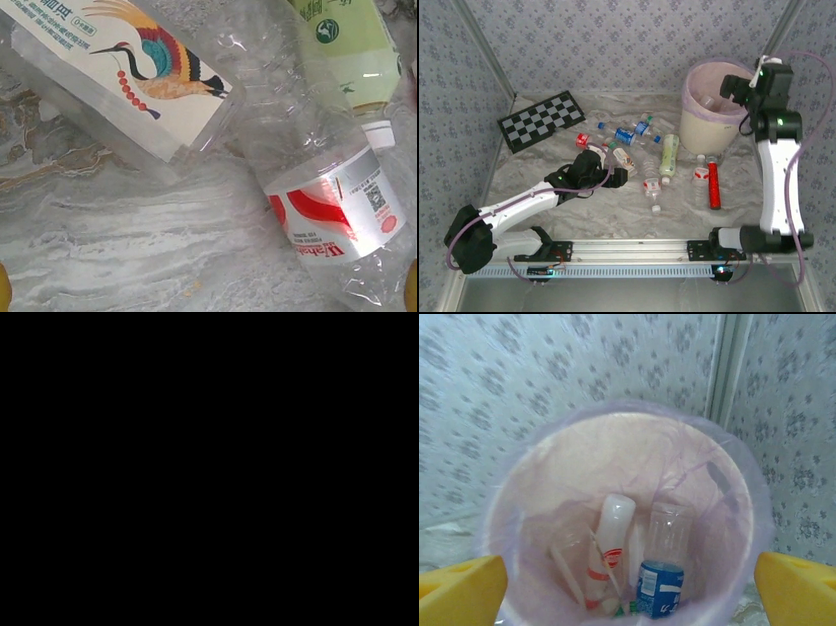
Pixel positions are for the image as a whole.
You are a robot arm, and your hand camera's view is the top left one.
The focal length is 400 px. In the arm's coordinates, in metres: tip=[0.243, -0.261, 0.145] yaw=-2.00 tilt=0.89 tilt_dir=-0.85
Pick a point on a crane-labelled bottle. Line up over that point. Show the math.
Crane-labelled bottle: at (104, 42)
Spot straight below the gripper: (94, 279)
Gap right in the picture: about -0.017 m (measured parallel to the ground, though from here the point appears right of the landing spot)
Gap up in the picture: about 0.099 m
Picture right, in the arm's axes = (cos(yaw), sin(yaw)) = (cos(-2.00), sin(-2.00)) = (-0.416, -0.909)
Picture up, in the arm's axes = (-sin(yaw), cos(yaw)) = (0.909, -0.416)
Move = gap right * picture right + gap up * picture up = -0.017 * (-0.416, -0.909) + 0.099 * (0.909, -0.416) = (0.097, -0.026) m
New position = tip + move = (0.243, -0.261) + (0.097, -0.026) = (0.340, -0.287) m
Distance to move = sqrt(0.097^2 + (-0.026)^2) = 0.100 m
Lined up already (within 0.02 m)? 0.100 >= 0.02, so no
